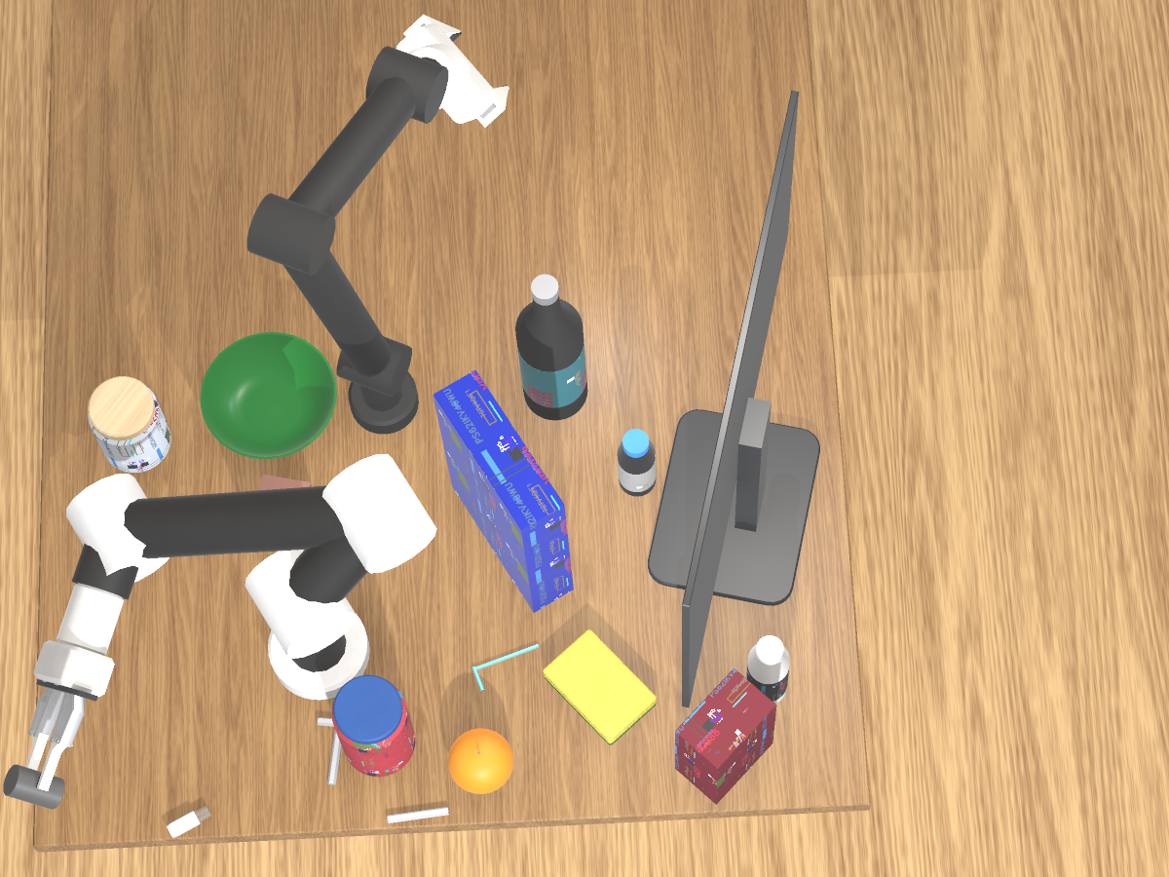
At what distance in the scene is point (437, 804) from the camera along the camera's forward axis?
338.5 centimetres

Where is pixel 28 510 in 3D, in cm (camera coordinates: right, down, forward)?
(-82.7, 10.7, 448.7)

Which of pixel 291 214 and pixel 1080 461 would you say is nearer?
pixel 291 214

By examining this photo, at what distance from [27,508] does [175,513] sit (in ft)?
4.190

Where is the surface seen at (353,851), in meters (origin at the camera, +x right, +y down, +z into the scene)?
(-0.329, 0.586, 4.285)

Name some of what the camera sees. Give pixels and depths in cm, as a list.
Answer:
- bottle [769,667]: 330.4 cm
- jar [373,725]: 327.0 cm

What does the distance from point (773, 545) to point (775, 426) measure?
14.7 cm

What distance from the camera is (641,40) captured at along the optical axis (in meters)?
3.726

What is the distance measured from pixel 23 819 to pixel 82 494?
1138mm

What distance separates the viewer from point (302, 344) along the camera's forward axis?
11.636 feet

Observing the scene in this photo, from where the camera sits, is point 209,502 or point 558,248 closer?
point 209,502

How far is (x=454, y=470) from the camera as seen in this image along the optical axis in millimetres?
3425

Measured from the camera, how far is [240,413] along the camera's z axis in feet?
11.673

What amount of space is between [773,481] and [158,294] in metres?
0.774

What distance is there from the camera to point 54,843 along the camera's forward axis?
11.097 ft

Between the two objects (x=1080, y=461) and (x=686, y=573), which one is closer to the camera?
(x=686, y=573)

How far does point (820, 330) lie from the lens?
3579 millimetres

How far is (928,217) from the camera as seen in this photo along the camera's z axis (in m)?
4.614
